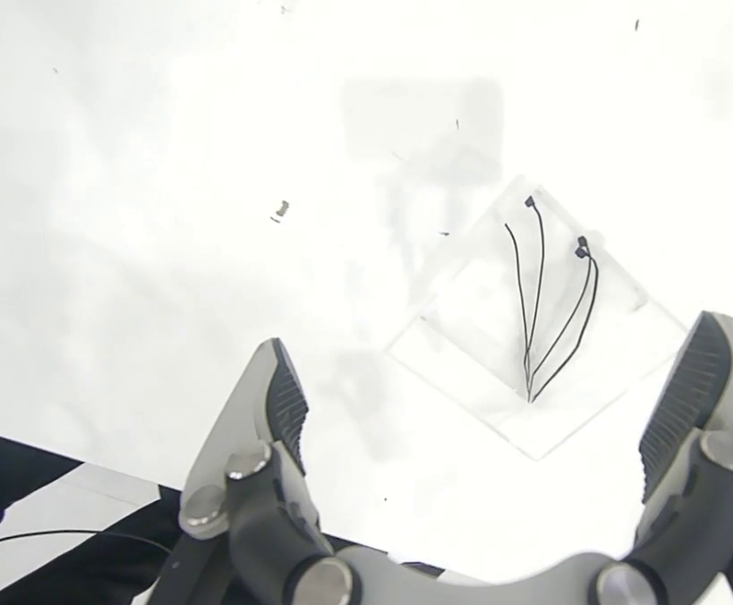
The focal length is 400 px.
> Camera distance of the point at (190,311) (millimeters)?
244 millimeters from the camera.
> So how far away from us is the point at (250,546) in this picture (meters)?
Estimated at 0.075 meters.
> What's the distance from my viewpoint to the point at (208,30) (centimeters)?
Roughly 18.4 centimeters from the viewpoint.
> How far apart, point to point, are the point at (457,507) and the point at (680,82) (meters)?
Somewhere around 0.262 meters.
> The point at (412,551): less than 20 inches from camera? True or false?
true
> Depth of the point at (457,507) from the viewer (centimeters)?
The point at (457,507) sits about 25.3 centimeters away.
